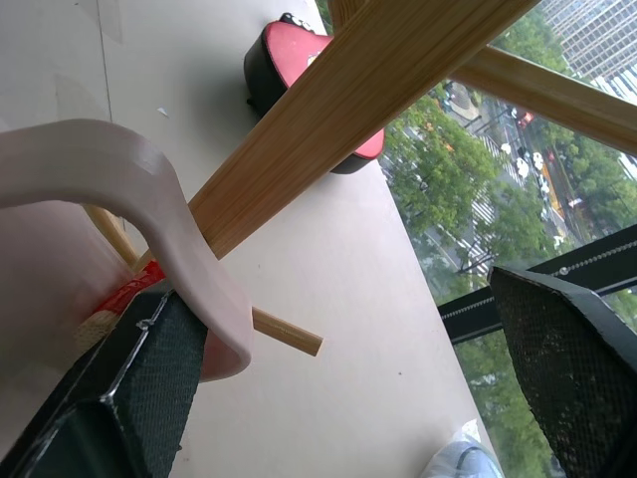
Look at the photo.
Next: the spot at (600, 391) or the spot at (512, 344), which is closer to the camera? Format: JSON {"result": "spot at (600, 391)"}
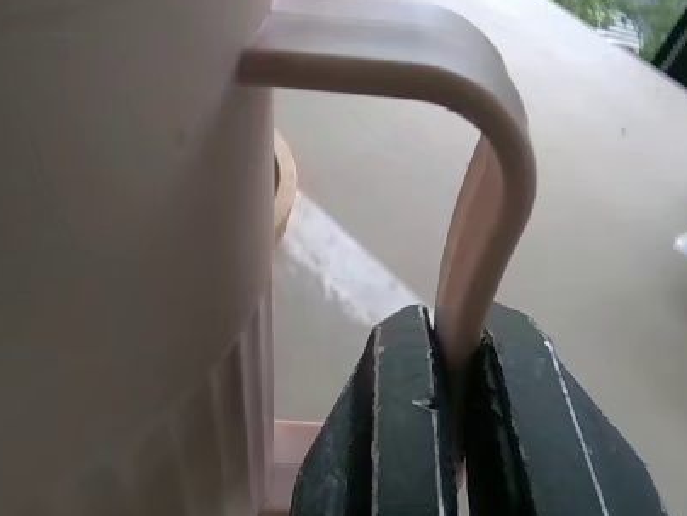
Next: the spot at (623, 162) or the spot at (176, 210), which is closer to the camera? Format: JSON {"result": "spot at (176, 210)"}
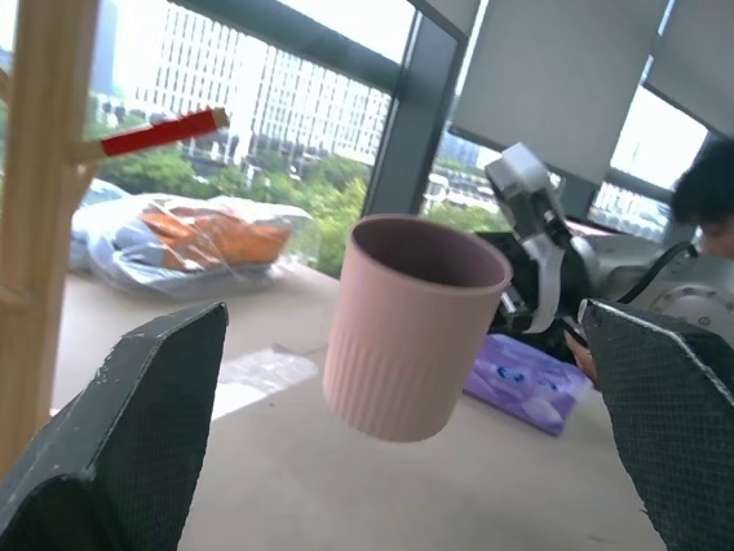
Next: the spot at (713, 501) or the spot at (252, 392), which is closer to the camera? Format: JSON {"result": "spot at (713, 501)"}
